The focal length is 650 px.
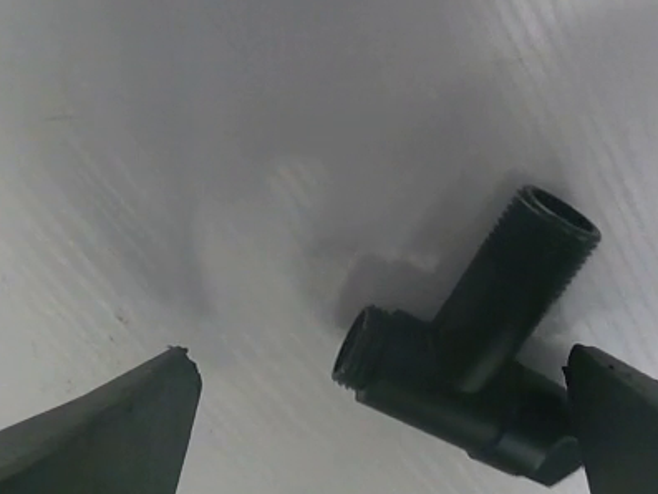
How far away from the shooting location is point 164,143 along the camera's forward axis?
154 millimetres

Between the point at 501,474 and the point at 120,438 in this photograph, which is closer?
the point at 120,438

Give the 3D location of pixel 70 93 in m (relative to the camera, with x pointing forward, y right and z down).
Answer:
(0.151, -0.057, -0.034)

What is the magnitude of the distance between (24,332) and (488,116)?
0.135 meters

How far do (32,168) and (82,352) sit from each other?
0.173 ft

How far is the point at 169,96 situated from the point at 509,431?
0.110 m

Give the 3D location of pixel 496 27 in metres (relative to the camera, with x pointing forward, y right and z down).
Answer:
(0.134, 0.035, -0.046)

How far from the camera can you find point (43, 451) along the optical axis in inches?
3.47

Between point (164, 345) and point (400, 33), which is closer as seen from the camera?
point (400, 33)

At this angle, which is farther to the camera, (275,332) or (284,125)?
(275,332)

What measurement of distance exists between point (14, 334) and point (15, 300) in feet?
0.037

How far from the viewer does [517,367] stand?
0.153 metres

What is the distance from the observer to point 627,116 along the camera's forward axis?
0.138 metres

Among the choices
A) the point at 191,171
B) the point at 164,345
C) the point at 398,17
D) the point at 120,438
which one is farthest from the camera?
the point at 164,345

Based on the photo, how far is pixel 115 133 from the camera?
0.154m

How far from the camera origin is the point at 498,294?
0.470 ft

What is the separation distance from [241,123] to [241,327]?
55 mm

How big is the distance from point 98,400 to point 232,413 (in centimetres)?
8.1

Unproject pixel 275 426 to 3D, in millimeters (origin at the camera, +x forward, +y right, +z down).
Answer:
(187, -15, 52)

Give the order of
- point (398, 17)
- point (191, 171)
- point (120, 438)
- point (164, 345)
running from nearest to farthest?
point (120, 438), point (398, 17), point (191, 171), point (164, 345)

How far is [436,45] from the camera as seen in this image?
0.137 metres

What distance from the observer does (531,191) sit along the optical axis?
14.1cm

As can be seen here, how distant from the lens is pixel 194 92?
14.8 cm
